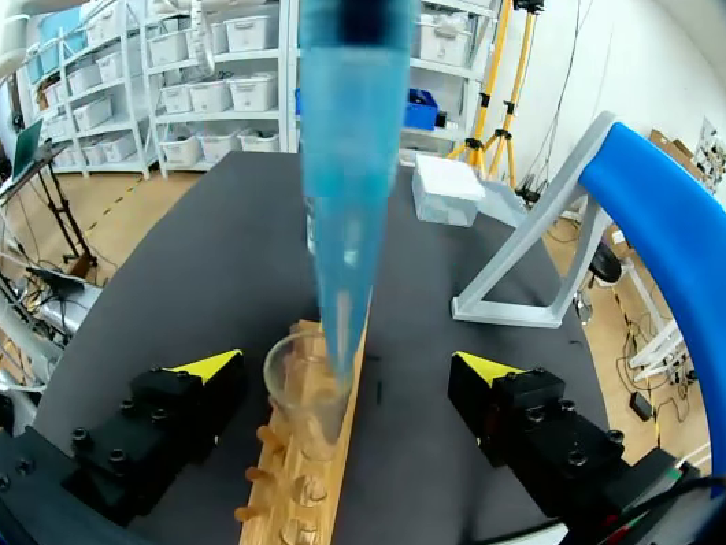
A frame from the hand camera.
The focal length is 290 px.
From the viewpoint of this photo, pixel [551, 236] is 189.8 cm away.
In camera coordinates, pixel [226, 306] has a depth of 31.2 cm.
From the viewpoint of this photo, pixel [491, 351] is 30.4 cm away.
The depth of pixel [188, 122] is 187.8 cm.
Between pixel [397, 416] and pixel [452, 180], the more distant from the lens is pixel [452, 180].
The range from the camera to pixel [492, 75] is 118.2 cm.
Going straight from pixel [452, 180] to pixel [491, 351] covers 28.6 cm.
